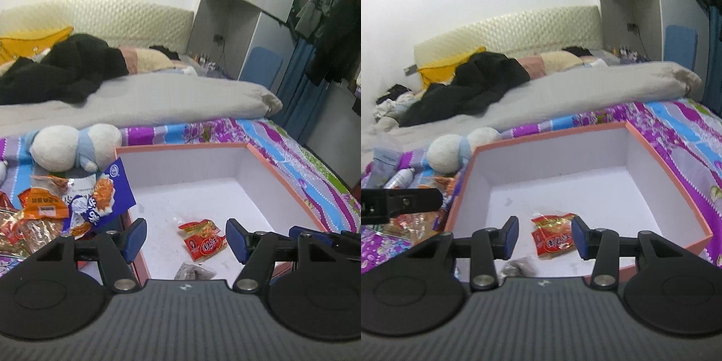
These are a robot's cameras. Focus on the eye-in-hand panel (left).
Question: Give me the difference in range between the purple floral sheet at (x=284, y=144) and the dark packet at (x=193, y=272), the first being farther. Use centimetres. Reply in plain English.
Answer: 53.5cm behind.

Question: What's the depth of the open pink-rimmed box at (x=270, y=167) in this frame, in centimetres? Reply in plain English.
Answer: It's roughly 44.9cm from the lens.

Question: How far away does the plush toy at (x=76, y=147) sit from the point where this was shot, in centimetres? Reply in plain English.
Answer: Approximately 41.5cm.

Question: Identify whichever of the spot at (x=279, y=114) and the spot at (x=33, y=96) lies farther from the camera. Reply in plain English.
Answer: The spot at (x=279, y=114) is further.

Question: Depth-wise, which is further back, the spot at (x=75, y=109) or the spot at (x=340, y=78)? Reply in plain English.
Answer: Probably the spot at (x=340, y=78).

Question: Tell me how far into the scene the spot at (x=149, y=229) sits, measured from the camera. Use centimetres. Reply in plain English.
Answer: The spot at (x=149, y=229) sits about 39.9cm away.

